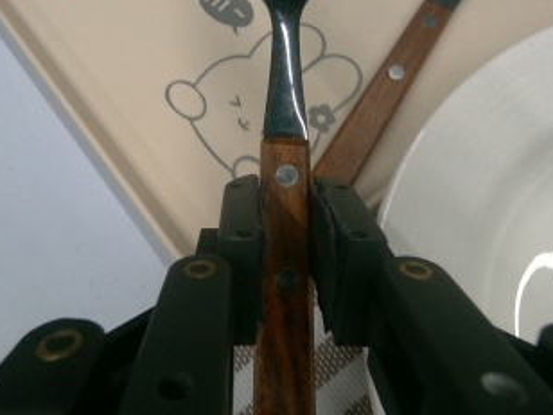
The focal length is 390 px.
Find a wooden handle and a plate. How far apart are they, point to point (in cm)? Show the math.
Wooden handle: pixel (343, 158), depth ≈ 14.6 cm
Plate: pixel (510, 203), depth ≈ 12.8 cm
Difference across the image ≈ 5.4 cm
Depth difference = 14.6 - 12.8 = 1.8 cm
Total distance = sqrt(difference across the image^2 + depth difference^2) = sqrt(5.4^2 + 1.8^2) = 5.7 cm
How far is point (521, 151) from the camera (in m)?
0.12
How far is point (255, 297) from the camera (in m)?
0.08
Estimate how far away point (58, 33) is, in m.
0.18
